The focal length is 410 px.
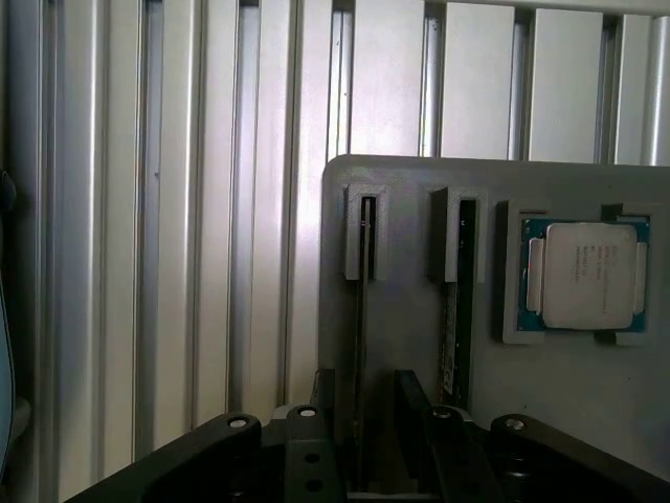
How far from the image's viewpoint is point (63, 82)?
0.173 metres

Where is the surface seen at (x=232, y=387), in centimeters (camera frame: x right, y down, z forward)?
(-4.5, 5.8, 18.1)

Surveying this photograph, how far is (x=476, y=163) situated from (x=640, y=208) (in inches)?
2.67

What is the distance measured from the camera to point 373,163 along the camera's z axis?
17.3 cm

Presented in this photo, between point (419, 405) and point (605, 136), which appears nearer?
point (419, 405)

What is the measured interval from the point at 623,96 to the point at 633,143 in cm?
2.1

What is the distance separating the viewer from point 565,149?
181 mm

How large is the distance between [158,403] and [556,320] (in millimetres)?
170

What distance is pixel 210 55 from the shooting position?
0.176 m

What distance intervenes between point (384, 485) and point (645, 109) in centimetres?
20.3

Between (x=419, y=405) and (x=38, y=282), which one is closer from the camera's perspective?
(x=419, y=405)

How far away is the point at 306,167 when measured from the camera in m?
0.178

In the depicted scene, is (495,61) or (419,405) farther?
(495,61)

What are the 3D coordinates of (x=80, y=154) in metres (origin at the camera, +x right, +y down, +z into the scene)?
(-0.108, -0.043, 0.173)

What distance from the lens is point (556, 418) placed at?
0.178 m

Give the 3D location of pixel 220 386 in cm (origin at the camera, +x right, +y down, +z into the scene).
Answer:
(-5.0, 5.6, 17.9)

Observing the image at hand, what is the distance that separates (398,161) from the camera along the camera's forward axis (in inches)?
6.82

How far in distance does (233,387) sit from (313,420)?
0.280 feet

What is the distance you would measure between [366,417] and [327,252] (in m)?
0.072

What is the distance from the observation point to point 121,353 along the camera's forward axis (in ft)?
0.577

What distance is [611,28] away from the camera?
0.184m
